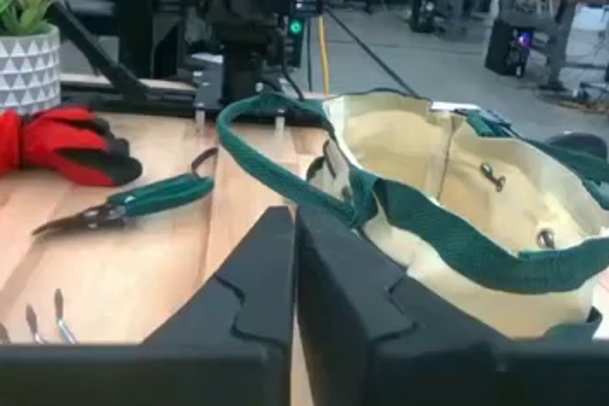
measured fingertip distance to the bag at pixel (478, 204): 11.0 in
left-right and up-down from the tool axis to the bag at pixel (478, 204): 5.4 in right / 4.3 in down
